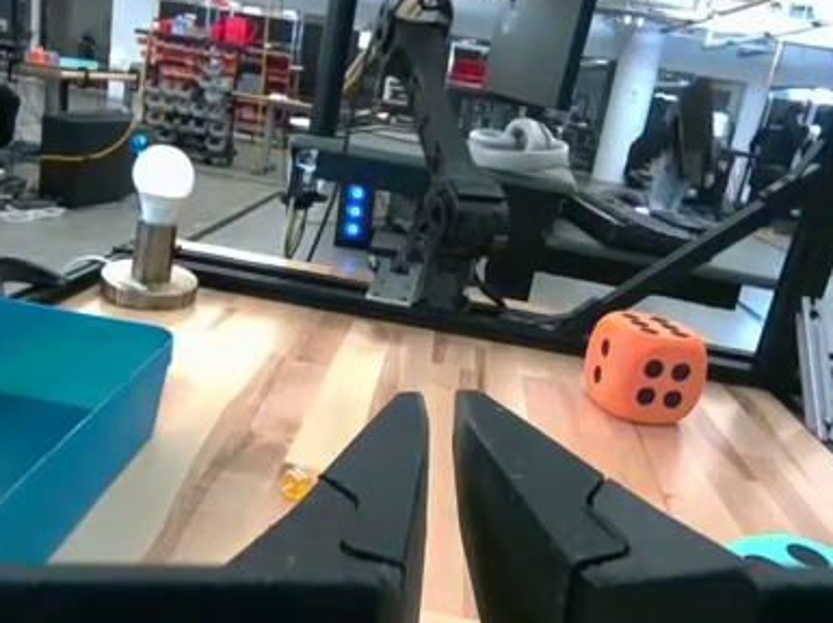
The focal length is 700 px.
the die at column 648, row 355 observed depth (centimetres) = 59.4
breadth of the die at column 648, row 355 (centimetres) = 10.0
